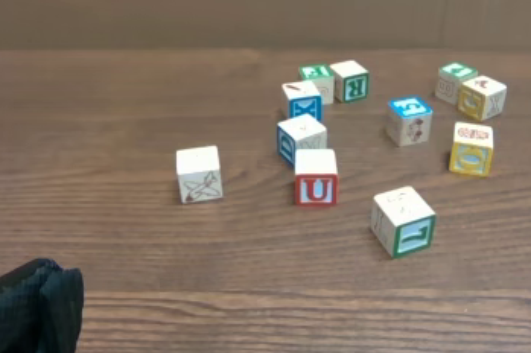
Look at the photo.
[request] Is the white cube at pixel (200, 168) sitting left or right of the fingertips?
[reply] left
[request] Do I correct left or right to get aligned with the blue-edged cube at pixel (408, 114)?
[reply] right
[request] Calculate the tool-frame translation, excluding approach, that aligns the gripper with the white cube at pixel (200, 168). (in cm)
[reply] left 7.7 cm, down 12.0 cm
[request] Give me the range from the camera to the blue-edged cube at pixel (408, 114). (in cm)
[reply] 41.8 cm
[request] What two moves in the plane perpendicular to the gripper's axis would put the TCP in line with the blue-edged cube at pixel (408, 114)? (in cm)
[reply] right 8.5 cm, down 11.2 cm
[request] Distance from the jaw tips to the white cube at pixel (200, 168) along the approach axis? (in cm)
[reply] 23.2 cm
